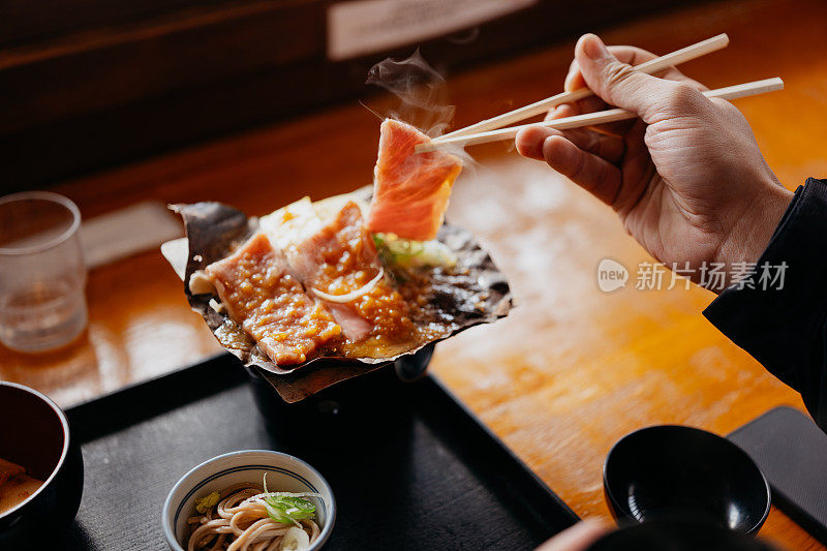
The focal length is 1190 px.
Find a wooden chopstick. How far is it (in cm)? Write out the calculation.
Position in the image: (595, 117)
Opposite edges: (416, 148), (782, 83)
Apparent size = sqrt((782 - 416)**2 + (148 - 83)**2) = 372 px
Real size ~ 21.4 cm
Distance from the camera = focal length * real size / apparent size = 1190 * 21.4 / 372 = 68.5 cm
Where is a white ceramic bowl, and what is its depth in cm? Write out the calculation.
Position in the image: (242, 472)
Opposite edges: (167, 495), (327, 481)
Apparent size = sqrt((327 - 167)**2 + (495 - 481)**2) = 161 px
Real size ~ 8.4 cm
Distance from the camera = focal length * real size / apparent size = 1190 * 8.4 / 161 = 62.1 cm
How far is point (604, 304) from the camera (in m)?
0.858
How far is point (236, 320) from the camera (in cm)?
68.6
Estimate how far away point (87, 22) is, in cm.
90.3
